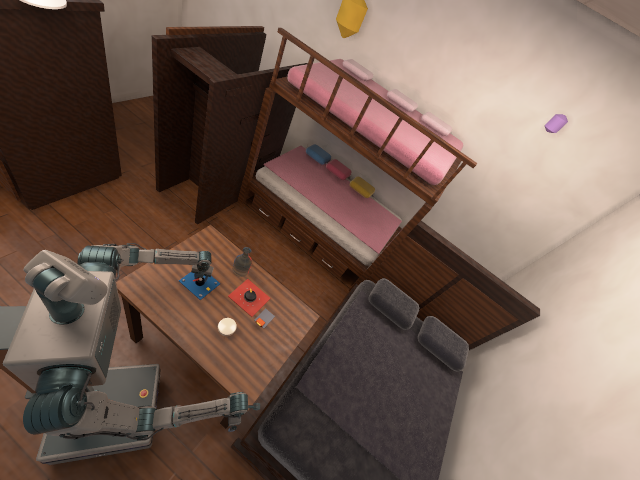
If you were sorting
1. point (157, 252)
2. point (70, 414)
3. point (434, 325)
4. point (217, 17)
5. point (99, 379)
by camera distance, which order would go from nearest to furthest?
1. point (70, 414)
2. point (99, 379)
3. point (157, 252)
4. point (434, 325)
5. point (217, 17)

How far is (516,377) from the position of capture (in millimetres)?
2130

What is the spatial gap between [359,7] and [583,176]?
2.355 m

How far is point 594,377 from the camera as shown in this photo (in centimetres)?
163.3

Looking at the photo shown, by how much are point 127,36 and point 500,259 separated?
4744mm

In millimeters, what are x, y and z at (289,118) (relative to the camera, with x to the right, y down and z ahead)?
(-318, -1268, 3143)

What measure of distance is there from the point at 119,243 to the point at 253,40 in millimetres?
2202

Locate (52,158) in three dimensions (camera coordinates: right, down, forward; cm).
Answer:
(-211.4, -64.4, 237.9)

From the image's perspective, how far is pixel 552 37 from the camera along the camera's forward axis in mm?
2154

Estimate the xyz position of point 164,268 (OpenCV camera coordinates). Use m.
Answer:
(-0.936, 0.172, 1.813)

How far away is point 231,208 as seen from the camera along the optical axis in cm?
336.5

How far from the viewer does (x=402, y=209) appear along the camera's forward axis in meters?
3.473

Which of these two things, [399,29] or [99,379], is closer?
[99,379]

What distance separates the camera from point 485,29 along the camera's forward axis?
91.26 inches

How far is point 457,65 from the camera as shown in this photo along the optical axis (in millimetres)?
2523

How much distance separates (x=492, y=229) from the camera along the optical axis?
3057mm

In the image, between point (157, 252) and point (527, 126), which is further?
point (527, 126)

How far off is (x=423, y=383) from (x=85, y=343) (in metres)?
2.167

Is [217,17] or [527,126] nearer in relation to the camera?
[527,126]

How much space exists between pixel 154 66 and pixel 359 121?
5.077 ft

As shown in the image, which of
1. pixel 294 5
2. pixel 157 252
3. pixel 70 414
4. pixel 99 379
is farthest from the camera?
pixel 294 5

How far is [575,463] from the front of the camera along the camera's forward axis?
142.2cm

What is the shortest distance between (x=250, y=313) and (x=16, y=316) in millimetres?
1066
